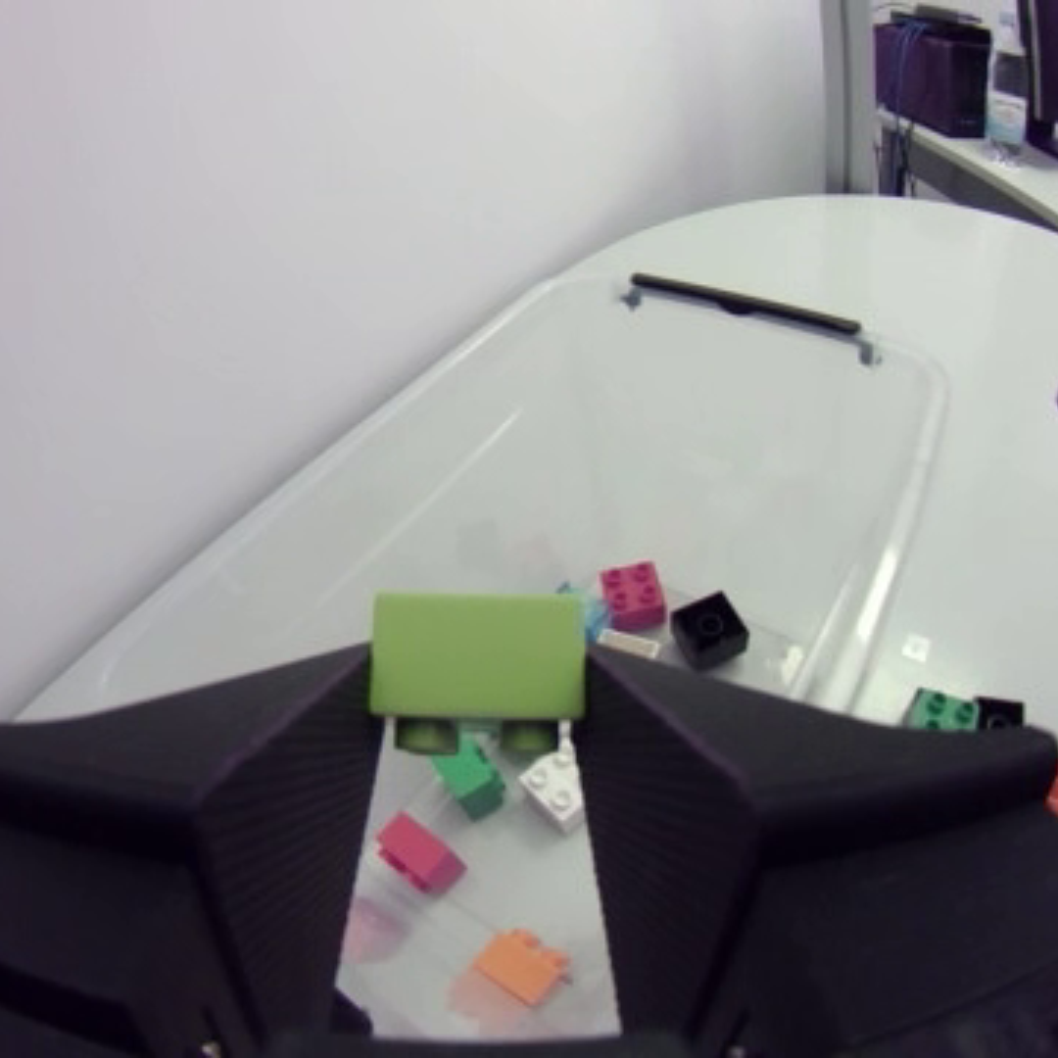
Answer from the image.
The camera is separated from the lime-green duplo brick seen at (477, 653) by 9.1 centimeters.
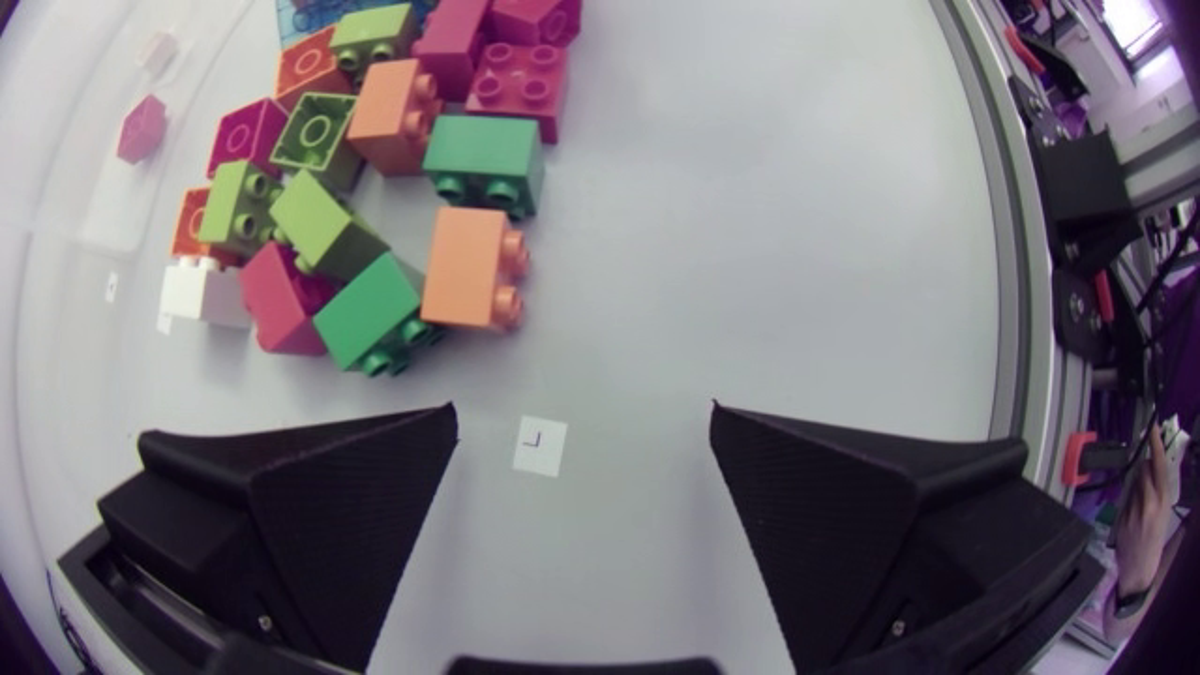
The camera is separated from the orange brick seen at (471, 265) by 10.8 centimeters.
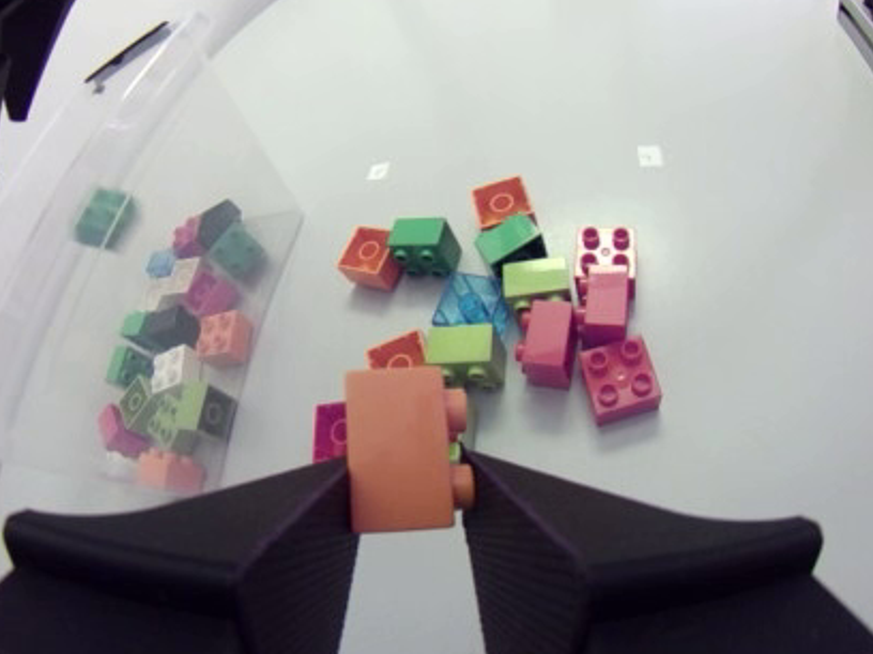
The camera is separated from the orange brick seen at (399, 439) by 8.8 centimeters.
